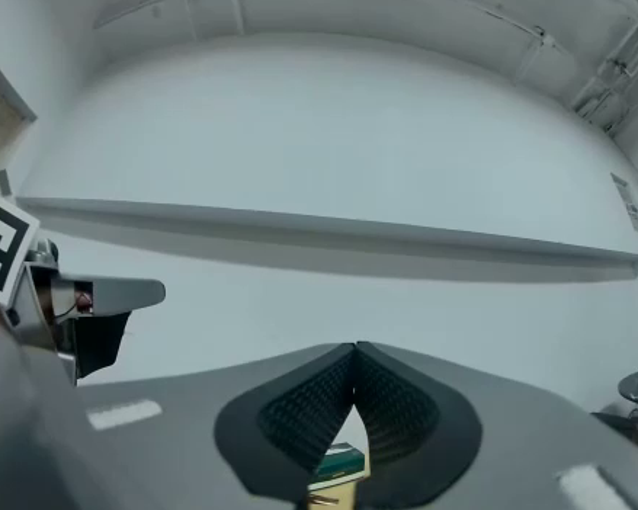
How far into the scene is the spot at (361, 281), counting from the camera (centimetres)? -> 80.8 centimetres
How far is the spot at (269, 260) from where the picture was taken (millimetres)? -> 848 millimetres
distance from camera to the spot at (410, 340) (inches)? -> 28.7 inches
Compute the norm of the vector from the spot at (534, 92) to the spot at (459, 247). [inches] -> 73.8 inches
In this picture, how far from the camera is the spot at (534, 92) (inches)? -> 41.4 inches
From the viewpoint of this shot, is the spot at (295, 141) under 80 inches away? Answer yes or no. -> yes
